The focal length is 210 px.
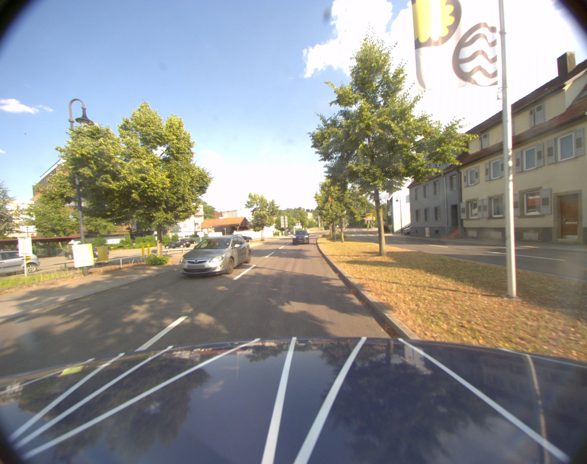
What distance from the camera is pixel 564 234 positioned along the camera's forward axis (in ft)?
40.4

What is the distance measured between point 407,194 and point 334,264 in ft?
133

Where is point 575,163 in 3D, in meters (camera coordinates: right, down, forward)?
(15.62, -3.91, 11.46)

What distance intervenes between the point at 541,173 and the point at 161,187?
21.9 meters

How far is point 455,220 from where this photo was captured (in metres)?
21.5

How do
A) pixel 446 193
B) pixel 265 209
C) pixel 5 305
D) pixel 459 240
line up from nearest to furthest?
pixel 5 305, pixel 459 240, pixel 446 193, pixel 265 209

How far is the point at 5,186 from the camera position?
34406 mm

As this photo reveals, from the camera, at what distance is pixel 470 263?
26.9 ft

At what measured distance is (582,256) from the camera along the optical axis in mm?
9173

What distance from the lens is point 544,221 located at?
13145 mm

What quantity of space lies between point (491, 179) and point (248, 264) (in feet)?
66.9

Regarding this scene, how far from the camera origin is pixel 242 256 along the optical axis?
9219 mm

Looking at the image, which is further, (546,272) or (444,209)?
(444,209)

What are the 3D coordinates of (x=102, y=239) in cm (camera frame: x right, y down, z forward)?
(-3806, 104, 4070)

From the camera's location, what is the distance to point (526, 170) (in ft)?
46.4

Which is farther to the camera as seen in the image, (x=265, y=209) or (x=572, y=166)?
(x=265, y=209)

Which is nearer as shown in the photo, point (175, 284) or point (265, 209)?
point (175, 284)

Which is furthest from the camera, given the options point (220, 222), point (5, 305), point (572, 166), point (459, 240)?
point (220, 222)

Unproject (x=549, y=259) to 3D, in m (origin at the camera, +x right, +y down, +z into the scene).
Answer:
(10.66, 1.05, 8.61)

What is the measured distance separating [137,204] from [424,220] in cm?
2984

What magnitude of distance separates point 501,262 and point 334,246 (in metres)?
11.3

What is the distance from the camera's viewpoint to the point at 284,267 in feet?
31.2

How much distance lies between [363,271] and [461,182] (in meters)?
19.8
